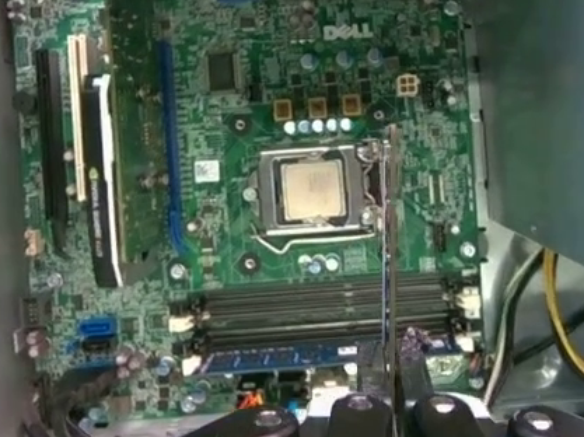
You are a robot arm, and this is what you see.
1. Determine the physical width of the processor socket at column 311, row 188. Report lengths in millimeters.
Close to 56 mm.
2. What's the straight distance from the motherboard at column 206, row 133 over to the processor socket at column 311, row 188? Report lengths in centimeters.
Somewhere around 6.4 cm.
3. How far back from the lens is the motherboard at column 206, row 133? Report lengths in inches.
11.8 in or so.
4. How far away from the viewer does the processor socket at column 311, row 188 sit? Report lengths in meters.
I'd estimate 0.296 m.
